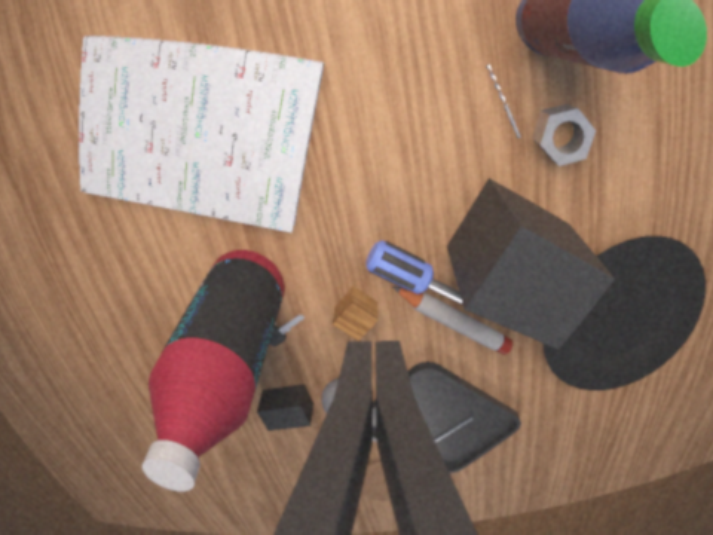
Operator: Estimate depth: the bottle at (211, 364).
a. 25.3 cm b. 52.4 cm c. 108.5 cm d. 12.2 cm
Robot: a
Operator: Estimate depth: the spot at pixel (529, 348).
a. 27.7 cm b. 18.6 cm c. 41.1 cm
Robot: c
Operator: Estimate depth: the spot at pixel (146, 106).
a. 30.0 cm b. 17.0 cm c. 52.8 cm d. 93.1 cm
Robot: a
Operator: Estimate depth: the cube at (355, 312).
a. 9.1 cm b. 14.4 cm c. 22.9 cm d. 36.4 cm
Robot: d
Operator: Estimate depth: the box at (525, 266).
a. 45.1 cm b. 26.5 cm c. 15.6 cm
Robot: b
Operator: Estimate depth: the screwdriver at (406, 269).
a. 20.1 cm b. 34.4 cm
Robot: b
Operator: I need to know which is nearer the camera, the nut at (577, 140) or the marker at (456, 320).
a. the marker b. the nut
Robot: b
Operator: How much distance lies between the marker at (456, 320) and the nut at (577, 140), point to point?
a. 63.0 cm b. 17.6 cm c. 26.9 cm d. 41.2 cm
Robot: b
